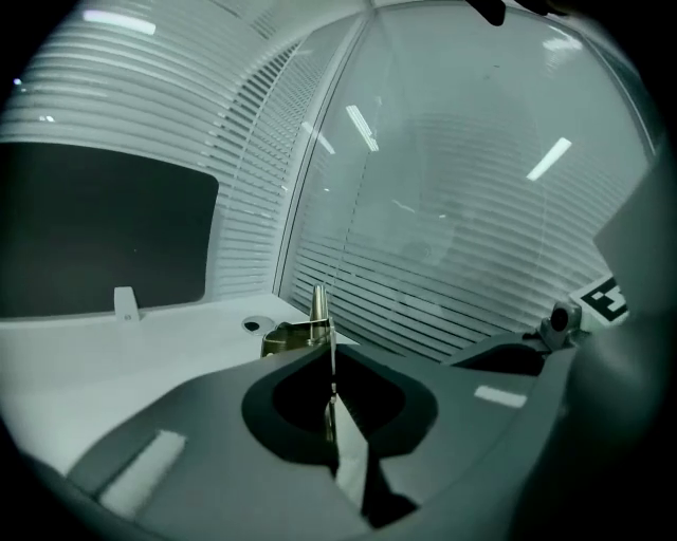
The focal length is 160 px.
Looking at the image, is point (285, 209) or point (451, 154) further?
point (285, 209)

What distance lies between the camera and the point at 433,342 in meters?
0.30

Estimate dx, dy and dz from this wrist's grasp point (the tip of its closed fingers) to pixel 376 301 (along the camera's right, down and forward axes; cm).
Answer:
(8.0, 2.2, 25.9)

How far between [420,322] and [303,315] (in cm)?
27.4

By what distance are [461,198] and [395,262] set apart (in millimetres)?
199

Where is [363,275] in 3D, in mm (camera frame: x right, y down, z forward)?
(59, 12, 381)

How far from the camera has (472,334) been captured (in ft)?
0.84

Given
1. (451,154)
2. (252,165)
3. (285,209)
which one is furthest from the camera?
(285,209)

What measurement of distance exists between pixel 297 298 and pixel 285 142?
462 mm

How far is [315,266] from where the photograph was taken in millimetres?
454

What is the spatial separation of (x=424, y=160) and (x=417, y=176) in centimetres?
4.7

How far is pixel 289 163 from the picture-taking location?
15.35 inches

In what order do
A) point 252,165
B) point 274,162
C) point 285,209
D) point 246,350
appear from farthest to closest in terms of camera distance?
point 285,209 → point 274,162 → point 252,165 → point 246,350

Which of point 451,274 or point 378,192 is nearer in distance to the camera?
point 451,274

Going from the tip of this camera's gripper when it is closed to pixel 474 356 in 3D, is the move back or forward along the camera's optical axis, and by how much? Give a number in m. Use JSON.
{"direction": "back", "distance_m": 0.019}

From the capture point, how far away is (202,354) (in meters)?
0.17

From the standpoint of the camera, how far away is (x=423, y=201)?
30.4 centimetres

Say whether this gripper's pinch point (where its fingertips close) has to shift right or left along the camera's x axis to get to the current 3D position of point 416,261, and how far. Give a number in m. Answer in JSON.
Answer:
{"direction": "right", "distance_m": 0.156}

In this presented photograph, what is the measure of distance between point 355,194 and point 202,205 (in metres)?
0.34

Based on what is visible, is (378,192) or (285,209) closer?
(378,192)

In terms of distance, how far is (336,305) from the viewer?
0.42 metres

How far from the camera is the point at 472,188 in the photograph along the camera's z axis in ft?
0.82

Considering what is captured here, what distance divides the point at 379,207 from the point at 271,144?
31.9 centimetres

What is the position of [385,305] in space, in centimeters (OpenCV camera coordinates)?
(10.8, 8.3, 35.6)

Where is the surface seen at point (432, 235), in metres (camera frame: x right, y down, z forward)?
(0.193, -0.073, 0.300)

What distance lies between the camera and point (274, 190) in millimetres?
387

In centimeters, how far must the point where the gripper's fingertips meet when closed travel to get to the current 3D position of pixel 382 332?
28.5
